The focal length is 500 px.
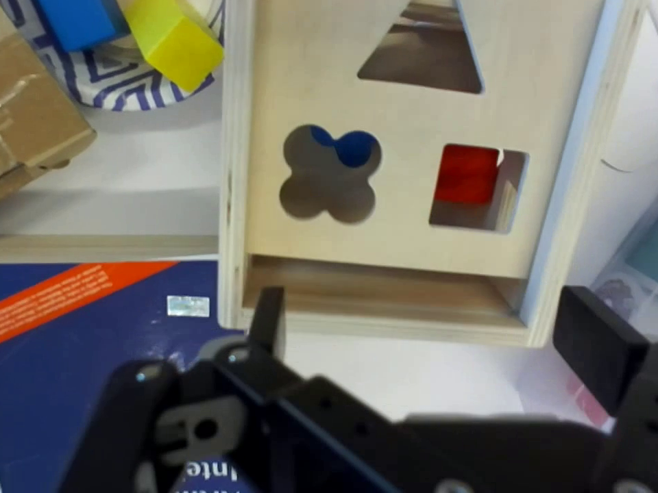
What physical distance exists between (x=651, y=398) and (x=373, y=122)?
0.13m

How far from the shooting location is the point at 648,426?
0.09 metres

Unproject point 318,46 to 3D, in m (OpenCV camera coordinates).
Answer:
(-0.004, -0.071, 0.178)

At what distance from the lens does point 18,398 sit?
32.7 cm

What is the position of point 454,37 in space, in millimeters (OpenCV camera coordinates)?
(45, -75, 182)

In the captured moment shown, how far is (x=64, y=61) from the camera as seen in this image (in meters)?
0.27

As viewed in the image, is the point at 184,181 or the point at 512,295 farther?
the point at 184,181

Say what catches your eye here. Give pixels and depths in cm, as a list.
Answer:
- wooden toy box (407, 137): 19.2 cm
- patterned plate (109, 92): 27.6 cm
- blue block (354, 149): 20.4 cm

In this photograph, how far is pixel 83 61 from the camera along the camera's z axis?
0.28m

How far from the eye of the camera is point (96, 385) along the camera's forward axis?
0.33 metres

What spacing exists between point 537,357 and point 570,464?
1.046ft

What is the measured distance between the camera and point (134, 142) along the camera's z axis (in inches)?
12.54

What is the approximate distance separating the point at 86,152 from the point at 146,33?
0.10 metres

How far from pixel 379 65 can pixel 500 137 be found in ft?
0.18

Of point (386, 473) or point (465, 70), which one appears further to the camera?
point (465, 70)

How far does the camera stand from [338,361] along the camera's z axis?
1.244 ft

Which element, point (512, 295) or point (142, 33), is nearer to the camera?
point (512, 295)

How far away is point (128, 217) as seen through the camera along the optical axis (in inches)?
13.22
